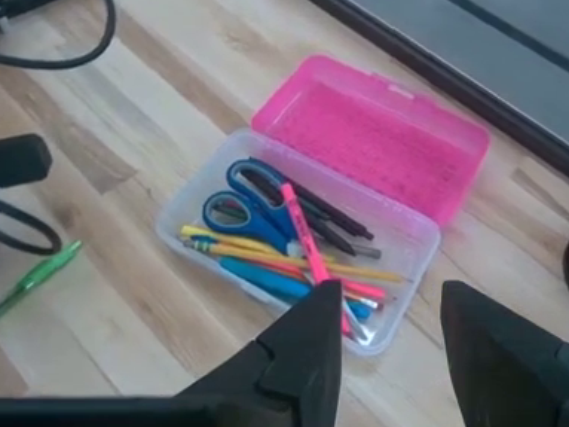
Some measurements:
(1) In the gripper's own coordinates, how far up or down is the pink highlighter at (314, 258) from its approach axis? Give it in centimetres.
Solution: Down by 12cm.
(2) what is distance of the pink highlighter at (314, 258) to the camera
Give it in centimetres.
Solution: 40cm.
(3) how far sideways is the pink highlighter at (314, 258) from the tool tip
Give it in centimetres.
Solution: Left by 4cm.
